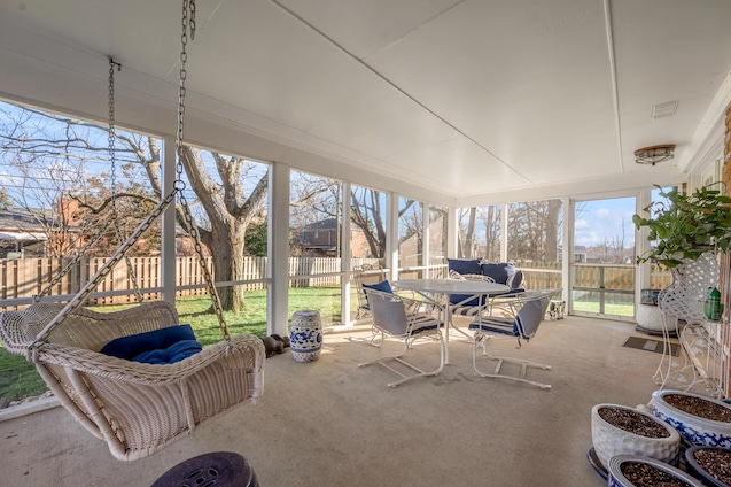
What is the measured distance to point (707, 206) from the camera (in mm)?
2164

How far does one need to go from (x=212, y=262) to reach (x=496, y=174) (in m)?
4.47

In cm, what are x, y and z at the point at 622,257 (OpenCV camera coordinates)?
(430, 24, 533)

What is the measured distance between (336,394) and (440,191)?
16.4ft

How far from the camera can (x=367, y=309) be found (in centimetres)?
390

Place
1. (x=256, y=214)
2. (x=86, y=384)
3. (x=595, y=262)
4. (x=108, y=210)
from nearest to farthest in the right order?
(x=86, y=384) < (x=108, y=210) < (x=256, y=214) < (x=595, y=262)

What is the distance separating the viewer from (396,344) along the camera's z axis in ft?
13.0

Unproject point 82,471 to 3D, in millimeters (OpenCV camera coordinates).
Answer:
(-1515, 1217, 1707)

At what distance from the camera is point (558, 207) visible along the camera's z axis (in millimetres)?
6026

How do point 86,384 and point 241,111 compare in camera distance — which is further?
point 241,111

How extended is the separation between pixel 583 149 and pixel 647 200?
2088mm

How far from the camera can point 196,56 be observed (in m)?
2.16

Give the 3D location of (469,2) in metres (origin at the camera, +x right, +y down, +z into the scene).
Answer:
(0.54, -1.24, 1.65)

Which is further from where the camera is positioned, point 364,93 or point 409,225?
point 409,225

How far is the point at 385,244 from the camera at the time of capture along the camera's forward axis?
5359 mm

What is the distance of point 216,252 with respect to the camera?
11.4 feet

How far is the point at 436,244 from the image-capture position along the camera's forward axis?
676 centimetres

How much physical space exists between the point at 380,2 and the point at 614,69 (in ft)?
5.78

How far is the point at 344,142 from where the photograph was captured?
3907 mm

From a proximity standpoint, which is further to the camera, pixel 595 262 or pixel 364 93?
pixel 595 262

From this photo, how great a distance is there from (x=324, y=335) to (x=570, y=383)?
110 inches

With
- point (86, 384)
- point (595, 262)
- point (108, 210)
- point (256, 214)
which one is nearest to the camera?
point (86, 384)

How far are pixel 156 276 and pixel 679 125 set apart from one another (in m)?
5.32
